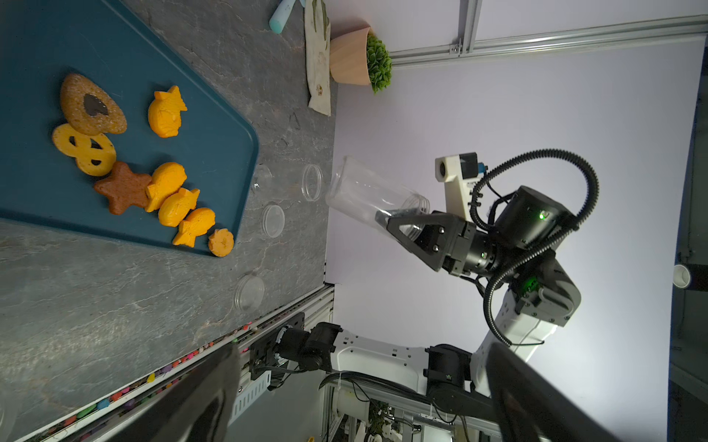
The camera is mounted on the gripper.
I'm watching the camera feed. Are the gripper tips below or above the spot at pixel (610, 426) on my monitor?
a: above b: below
a
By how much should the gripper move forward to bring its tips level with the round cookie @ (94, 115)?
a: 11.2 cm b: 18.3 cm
b
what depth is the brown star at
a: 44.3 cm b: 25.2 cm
b
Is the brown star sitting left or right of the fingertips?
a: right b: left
b
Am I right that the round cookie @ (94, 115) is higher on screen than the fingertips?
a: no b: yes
b
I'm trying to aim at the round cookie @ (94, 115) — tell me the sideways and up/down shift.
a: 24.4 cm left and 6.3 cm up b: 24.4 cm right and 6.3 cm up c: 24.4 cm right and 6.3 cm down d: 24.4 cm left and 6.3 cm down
a
